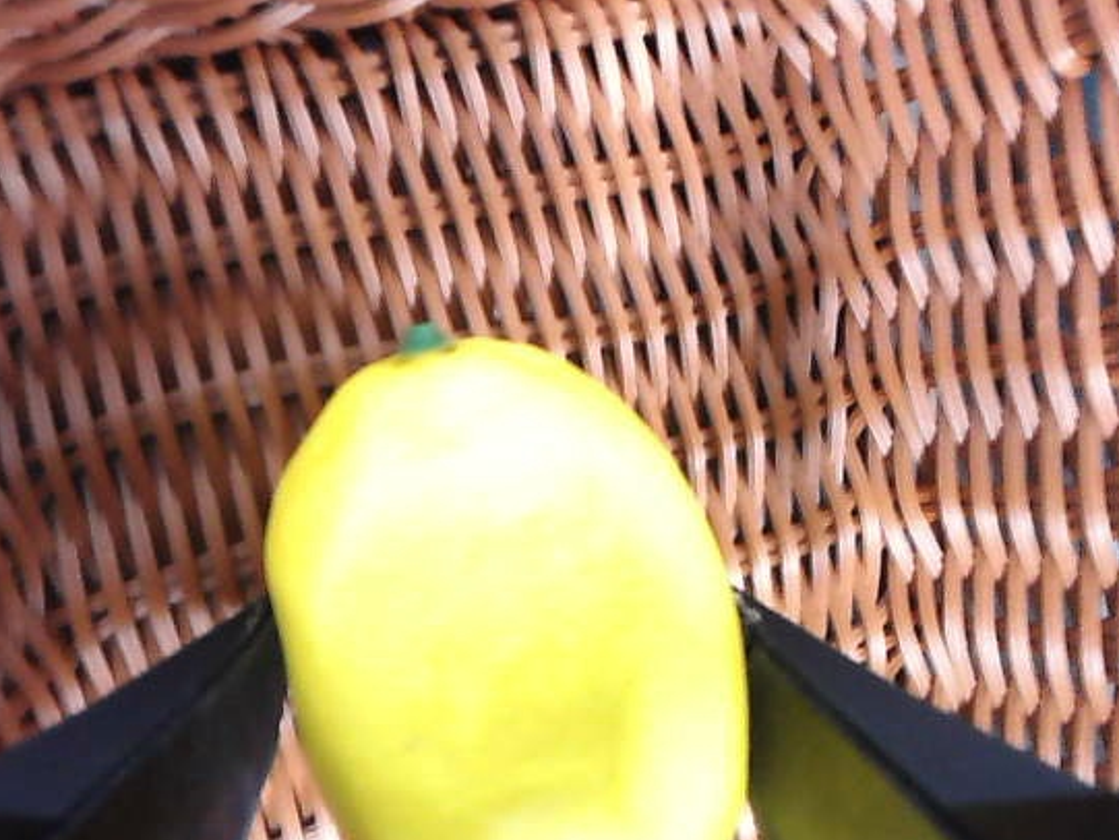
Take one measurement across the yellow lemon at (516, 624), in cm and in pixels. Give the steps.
Real size ≈ 5.3 cm
Edge pixels: (280, 624), (739, 624)
Size in the image = 739 − 280 = 459 px
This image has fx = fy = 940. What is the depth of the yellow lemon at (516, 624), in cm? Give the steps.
Depth = focal length × real size ÷ size in the image = 940 × 5.3 ÷ 459 = 10.9 cm
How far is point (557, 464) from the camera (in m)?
0.104
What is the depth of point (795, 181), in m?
0.156
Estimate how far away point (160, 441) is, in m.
0.143
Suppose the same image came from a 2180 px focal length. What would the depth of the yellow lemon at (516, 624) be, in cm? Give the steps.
Depth = focal length × real size ÷ size in the image = 2180 × 5.3 ÷ 459 = 25.2 cm
